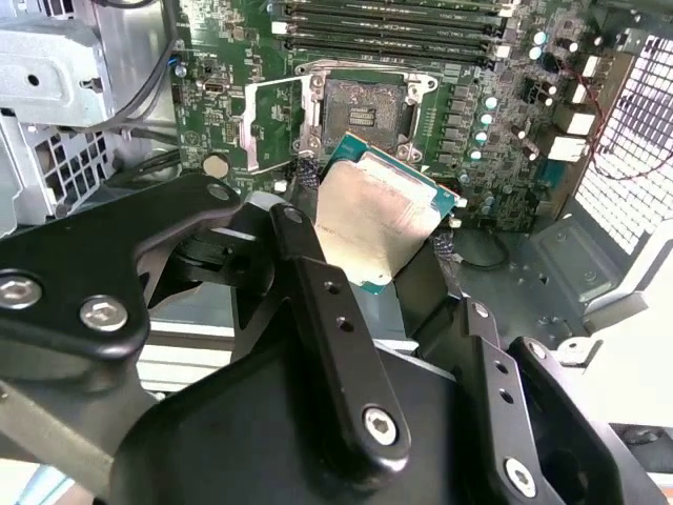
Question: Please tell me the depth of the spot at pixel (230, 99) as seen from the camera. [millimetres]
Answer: 312 mm

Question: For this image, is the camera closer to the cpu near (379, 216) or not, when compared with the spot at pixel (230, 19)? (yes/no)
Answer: Yes

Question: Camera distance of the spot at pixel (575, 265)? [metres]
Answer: 0.275 m

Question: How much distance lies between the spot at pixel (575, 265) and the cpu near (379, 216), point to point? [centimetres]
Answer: 19.7 cm

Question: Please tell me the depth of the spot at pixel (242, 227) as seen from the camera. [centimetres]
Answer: 10.5 cm

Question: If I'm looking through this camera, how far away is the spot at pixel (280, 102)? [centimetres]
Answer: 31.1 cm

